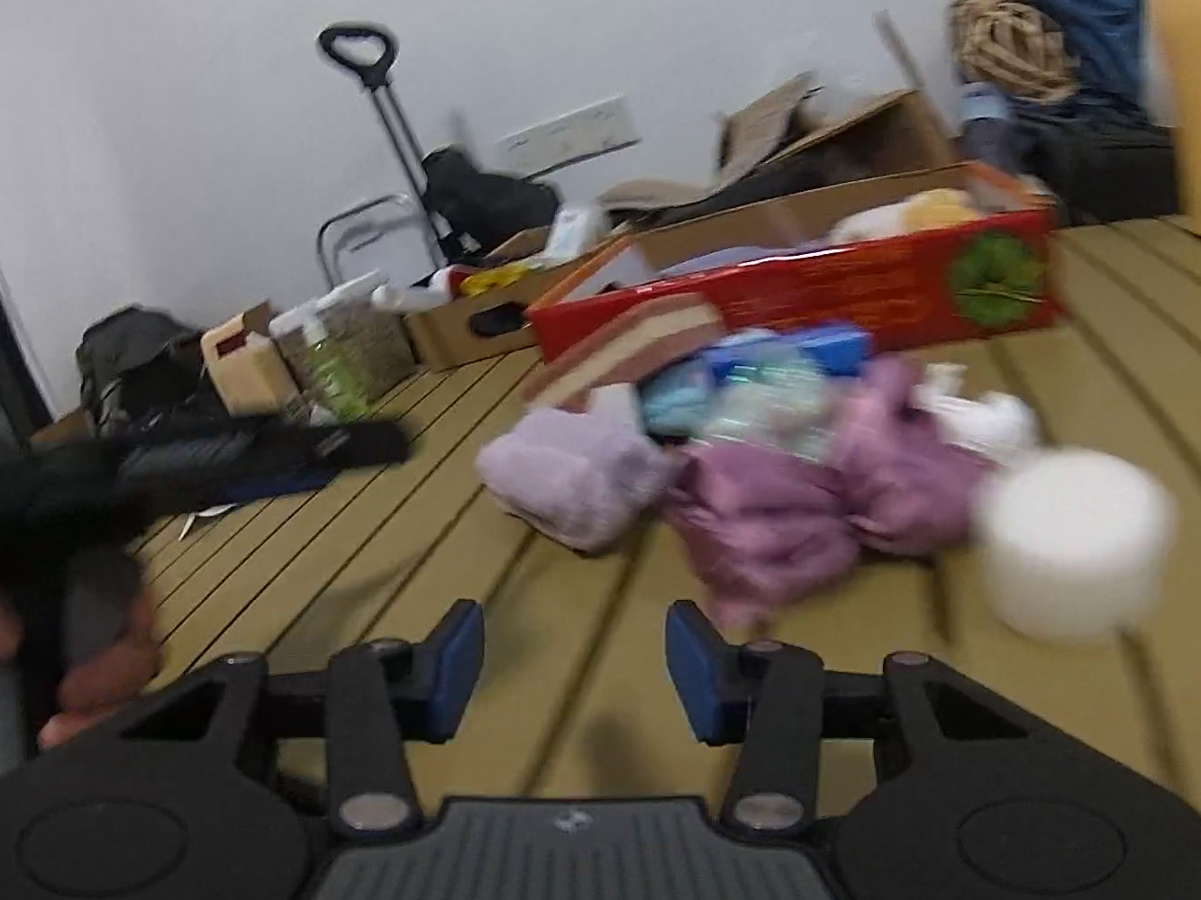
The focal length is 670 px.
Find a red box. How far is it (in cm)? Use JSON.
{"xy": [970, 280], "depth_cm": 30.7}
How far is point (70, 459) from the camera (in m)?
0.16
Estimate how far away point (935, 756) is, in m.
0.06
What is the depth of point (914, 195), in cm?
47.5
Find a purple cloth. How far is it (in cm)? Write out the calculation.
Position in the image: (760, 524)
Opposite edges: (728, 441), (798, 599)
Span in pixels = √((798 − 728)² + (599 − 441)²) = 173 px
Actual span ≈ 5.5 cm
Depth = focal length × actual span ÷ span in pixels = 670 × 5.5 ÷ 173 = 21.3 cm
